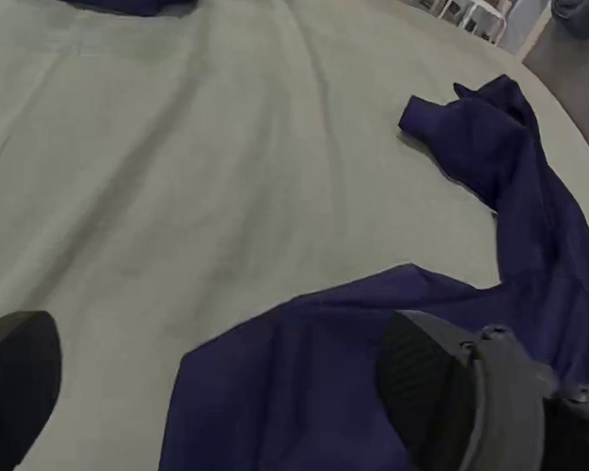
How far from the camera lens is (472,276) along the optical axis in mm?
298

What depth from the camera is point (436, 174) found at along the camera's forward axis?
1.159 feet

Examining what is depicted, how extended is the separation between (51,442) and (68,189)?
157 mm

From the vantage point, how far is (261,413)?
182 millimetres

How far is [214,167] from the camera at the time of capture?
0.252 metres

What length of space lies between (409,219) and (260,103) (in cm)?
16.9

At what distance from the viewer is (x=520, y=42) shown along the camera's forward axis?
7.241 ft

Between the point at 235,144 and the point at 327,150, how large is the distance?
0.085 m

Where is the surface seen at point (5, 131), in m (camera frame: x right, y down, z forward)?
(-0.213, -0.069, 0.195)

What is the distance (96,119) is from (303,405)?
247 millimetres

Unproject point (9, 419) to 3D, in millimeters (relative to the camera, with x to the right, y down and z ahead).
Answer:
(-65, 51, 62)

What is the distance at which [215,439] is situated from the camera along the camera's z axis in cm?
16.5

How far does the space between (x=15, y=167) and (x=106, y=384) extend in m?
0.159

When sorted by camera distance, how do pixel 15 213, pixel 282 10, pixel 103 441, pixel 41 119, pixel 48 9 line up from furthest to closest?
pixel 282 10
pixel 48 9
pixel 41 119
pixel 15 213
pixel 103 441

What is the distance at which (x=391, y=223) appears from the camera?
0.291 m

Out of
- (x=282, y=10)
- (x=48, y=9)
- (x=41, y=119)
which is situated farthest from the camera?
(x=282, y=10)

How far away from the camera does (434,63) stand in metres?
0.543

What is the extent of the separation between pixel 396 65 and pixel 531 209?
0.937 feet

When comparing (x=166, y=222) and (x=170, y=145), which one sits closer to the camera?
(x=166, y=222)

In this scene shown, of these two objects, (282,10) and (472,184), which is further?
(282,10)

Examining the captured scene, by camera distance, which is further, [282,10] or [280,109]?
[282,10]

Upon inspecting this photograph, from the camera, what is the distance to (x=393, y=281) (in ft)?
0.809

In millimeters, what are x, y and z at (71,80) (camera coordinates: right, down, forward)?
(-191, -130, 242)
